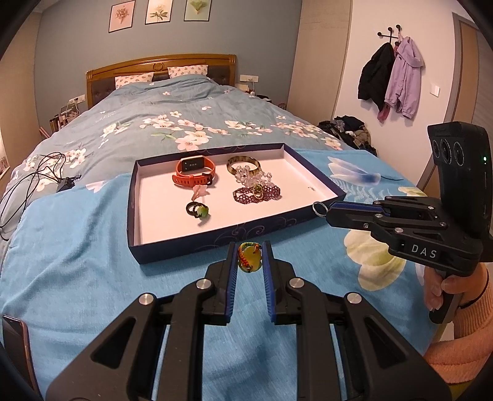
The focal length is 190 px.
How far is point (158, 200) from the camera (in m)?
0.25
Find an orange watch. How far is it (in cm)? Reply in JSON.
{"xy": [192, 163], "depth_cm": 30.9}
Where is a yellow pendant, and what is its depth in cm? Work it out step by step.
Position in the image: (252, 255)
Endpoints: (250, 245), (250, 272)
Size in pixels = 272 - 245 = 27 px
Actual size ~ 1.8 cm
Distance from the camera = focal length * actual size / size in pixels = 190 * 1.8 / 27 = 12.7 cm
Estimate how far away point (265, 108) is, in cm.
114.4
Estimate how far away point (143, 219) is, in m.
0.22
